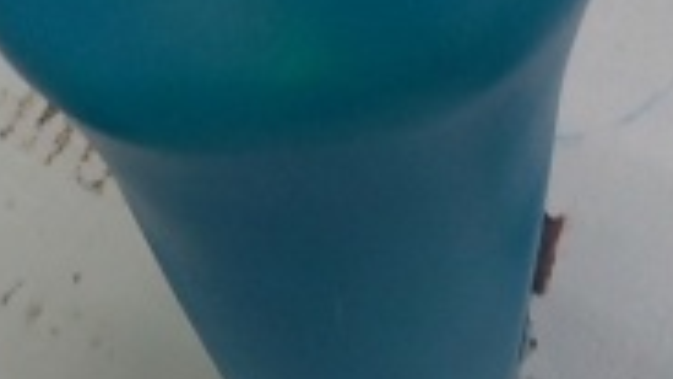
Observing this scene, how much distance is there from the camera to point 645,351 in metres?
0.195

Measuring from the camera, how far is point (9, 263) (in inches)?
8.99

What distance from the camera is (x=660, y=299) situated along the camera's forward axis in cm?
20.2

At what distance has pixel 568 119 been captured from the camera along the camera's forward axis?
9.22 inches

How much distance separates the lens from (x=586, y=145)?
0.229m

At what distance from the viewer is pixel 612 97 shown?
0.777 ft

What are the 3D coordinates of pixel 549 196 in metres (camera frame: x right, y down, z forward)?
(0.057, 0.002, 0.221)

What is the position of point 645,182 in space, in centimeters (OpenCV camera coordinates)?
(8.2, -0.2, 22.1)

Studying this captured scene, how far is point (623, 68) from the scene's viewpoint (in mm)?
242

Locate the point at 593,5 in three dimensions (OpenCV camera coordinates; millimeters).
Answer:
(78, -56, 256)

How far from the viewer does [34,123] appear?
25.7 cm

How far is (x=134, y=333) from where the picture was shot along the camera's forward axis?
0.212 m
